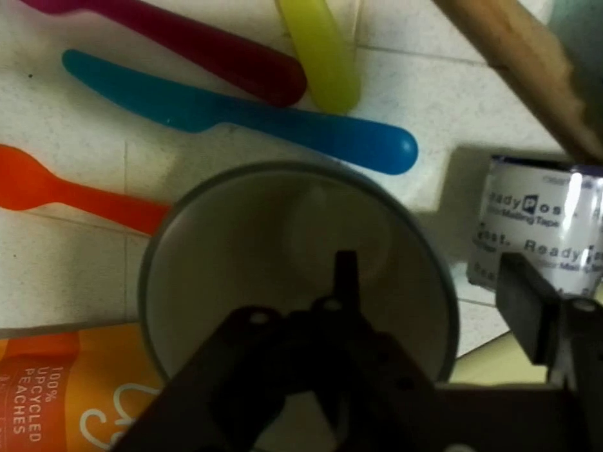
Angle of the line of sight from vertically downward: 21 deg
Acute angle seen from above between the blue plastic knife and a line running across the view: 11 deg
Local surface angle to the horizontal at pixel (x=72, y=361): 62 deg
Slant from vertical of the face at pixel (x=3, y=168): 88 deg
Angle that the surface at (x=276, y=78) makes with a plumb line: 87 deg
